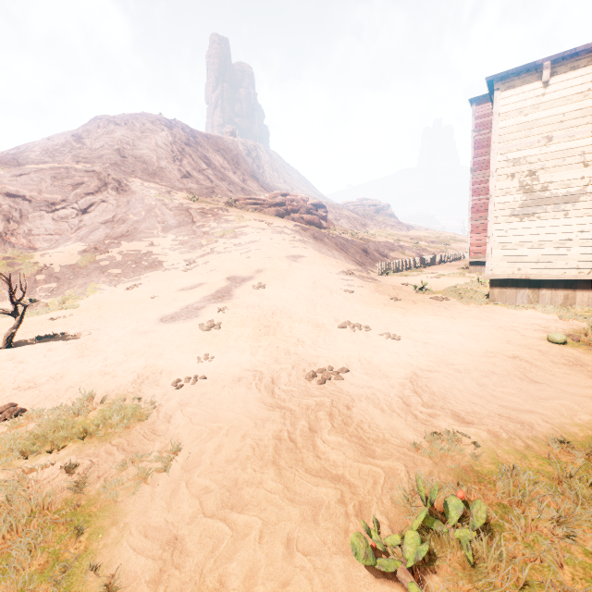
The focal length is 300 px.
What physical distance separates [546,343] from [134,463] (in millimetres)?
7510

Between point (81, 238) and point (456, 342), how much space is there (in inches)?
954

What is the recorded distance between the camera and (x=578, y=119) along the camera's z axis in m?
8.28

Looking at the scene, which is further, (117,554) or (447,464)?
(447,464)

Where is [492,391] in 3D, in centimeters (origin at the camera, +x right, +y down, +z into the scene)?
(283, 138, 427)

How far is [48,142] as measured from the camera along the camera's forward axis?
34.9m

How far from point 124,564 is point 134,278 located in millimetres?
16011

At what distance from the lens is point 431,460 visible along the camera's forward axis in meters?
2.89

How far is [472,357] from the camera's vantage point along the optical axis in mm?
5574

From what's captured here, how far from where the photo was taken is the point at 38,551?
2.13 meters

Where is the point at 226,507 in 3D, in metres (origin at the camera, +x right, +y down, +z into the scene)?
(-0.58, 1.76, 2.46)

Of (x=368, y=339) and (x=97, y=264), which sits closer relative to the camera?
(x=368, y=339)

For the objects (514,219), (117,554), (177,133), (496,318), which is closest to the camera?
(117,554)

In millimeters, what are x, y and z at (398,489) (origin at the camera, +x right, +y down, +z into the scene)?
(871, 1652, 2523)

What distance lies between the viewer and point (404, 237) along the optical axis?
168 ft

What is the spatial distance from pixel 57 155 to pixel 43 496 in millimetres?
42861

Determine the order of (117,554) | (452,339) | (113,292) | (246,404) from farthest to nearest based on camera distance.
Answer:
(113,292), (452,339), (246,404), (117,554)

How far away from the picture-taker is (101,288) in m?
15.0

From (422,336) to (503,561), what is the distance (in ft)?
18.1

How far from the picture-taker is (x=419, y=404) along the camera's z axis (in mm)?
3947

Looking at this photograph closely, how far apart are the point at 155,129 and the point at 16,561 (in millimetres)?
49883

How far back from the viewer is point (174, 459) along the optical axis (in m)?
3.04

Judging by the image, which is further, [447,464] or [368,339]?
[368,339]
